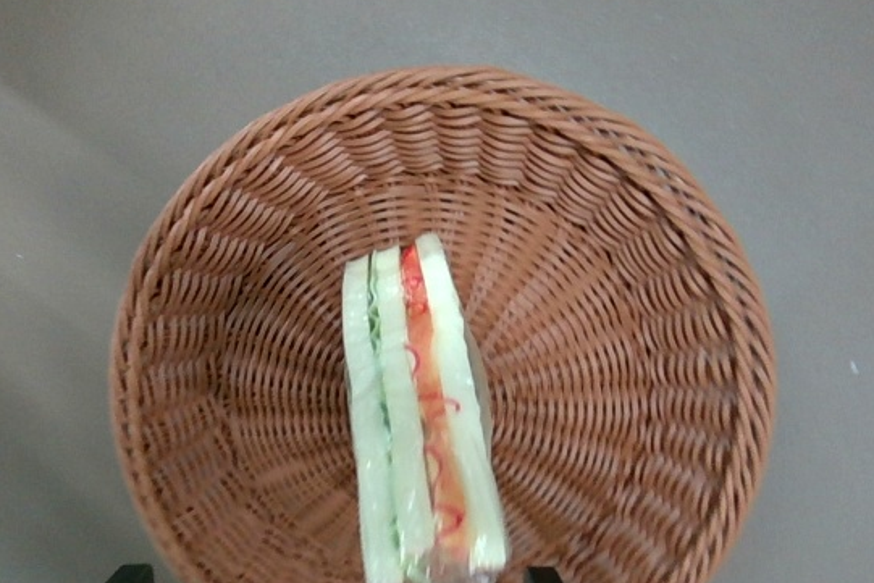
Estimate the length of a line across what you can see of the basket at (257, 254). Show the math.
Real size ~ 28.9 cm
Edges: (143, 512), (741, 252)
Size in the image = sqrt((741 - 143)**2 + (512 - 252)**2) = 652 px
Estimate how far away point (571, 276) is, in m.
0.299
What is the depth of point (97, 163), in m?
0.317
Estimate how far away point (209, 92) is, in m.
0.305
